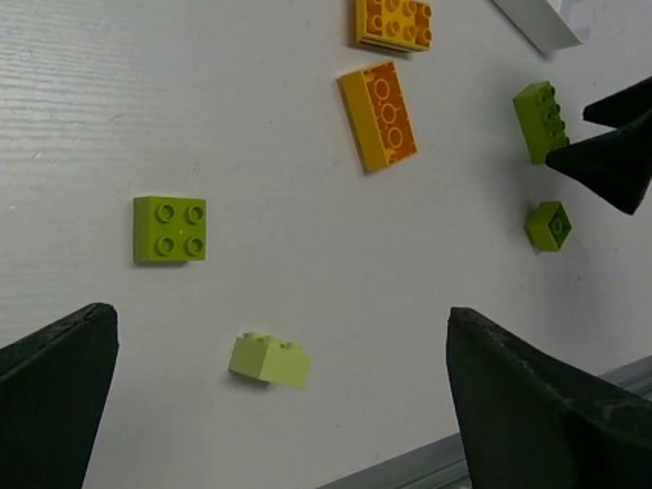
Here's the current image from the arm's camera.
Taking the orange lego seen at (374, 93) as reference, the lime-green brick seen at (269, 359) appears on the left side in the photo.
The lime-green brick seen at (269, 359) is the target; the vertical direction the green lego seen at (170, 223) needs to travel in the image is down.
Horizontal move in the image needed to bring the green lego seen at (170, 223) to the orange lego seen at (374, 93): right.
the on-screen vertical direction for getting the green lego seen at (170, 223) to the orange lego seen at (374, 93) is up
